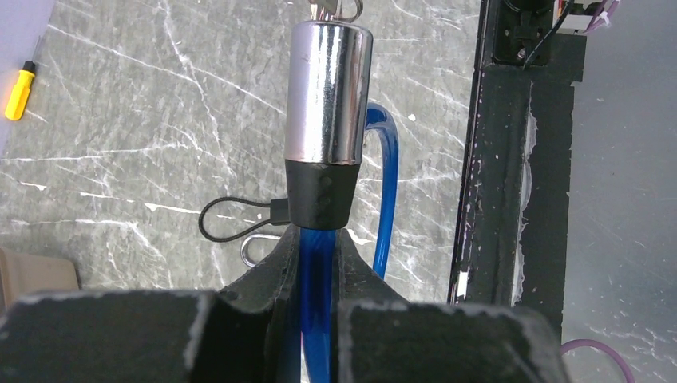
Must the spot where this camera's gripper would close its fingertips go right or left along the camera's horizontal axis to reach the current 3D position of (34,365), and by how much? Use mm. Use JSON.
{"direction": "left", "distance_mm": 21}

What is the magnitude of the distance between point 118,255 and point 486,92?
0.557 meters

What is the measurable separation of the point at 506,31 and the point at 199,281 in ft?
1.743

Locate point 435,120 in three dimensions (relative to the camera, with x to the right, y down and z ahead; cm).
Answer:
(13.0, -9.8, 45.9)

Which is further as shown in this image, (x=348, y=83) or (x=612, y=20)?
(x=612, y=20)

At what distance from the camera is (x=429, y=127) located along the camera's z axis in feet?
1.502

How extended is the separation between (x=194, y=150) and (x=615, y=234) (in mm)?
554

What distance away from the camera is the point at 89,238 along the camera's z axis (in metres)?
0.498

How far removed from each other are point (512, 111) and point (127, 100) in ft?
1.852

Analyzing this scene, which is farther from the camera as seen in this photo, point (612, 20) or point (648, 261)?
point (612, 20)

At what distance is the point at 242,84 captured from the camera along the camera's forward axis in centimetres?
51.1

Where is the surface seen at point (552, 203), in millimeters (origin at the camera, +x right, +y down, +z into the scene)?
(260, 12, 414)

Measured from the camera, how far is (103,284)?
481 mm

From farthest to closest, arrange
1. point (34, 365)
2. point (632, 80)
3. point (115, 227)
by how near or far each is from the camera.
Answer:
point (115, 227)
point (632, 80)
point (34, 365)

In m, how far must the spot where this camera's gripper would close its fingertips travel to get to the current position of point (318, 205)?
0.047

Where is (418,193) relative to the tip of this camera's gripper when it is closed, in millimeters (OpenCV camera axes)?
(110, -18, 294)

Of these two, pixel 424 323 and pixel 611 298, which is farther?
pixel 611 298

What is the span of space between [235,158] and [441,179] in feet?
0.934

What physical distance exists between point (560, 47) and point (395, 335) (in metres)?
0.545

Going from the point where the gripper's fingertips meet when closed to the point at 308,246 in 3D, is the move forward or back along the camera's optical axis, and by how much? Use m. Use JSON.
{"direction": "back", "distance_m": 0.039}

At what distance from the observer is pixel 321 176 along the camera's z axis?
0.332 ft

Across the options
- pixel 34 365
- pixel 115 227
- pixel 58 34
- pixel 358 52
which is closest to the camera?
pixel 34 365

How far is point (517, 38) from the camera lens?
45.1 cm

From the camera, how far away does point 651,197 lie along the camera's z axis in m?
0.401

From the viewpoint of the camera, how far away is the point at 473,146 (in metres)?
0.444

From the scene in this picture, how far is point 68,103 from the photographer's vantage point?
1.802ft

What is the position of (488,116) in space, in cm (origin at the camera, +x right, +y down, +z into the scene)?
(19.7, -10.1, 44.8)
